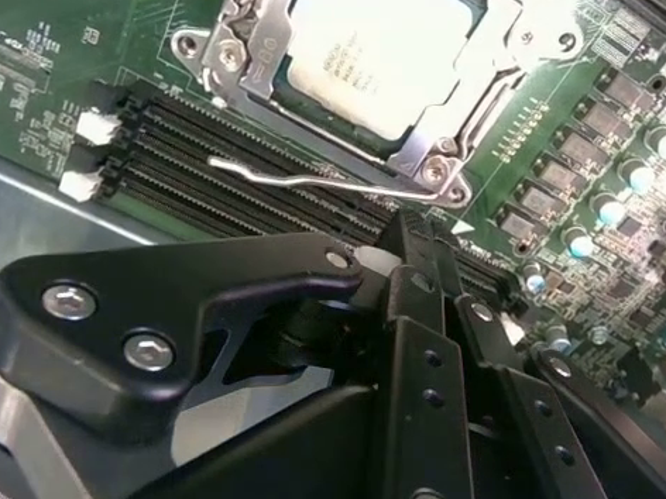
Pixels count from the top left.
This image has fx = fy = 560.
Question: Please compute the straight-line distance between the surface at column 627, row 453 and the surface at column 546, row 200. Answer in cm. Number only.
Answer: 9.9

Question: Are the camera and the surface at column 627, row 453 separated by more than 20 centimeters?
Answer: no

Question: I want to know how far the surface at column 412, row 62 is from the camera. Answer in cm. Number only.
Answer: 15.8

